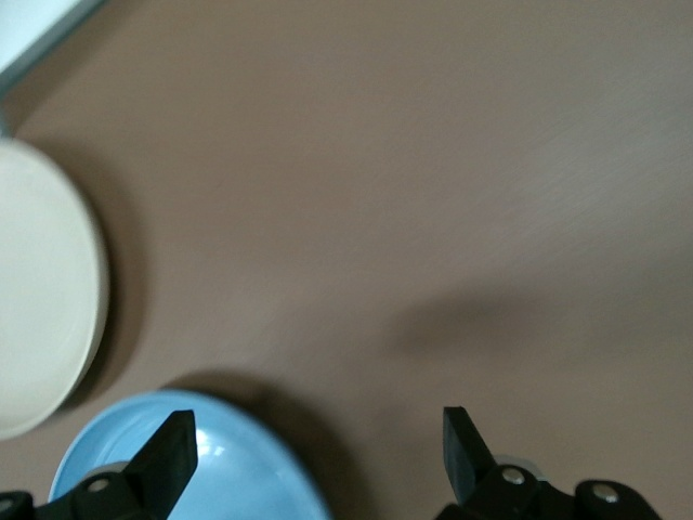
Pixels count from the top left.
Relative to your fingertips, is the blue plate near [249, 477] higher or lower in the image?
lower
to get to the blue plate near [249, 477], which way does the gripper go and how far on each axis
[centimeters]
left 4.5, down 7.0, forward 6.5
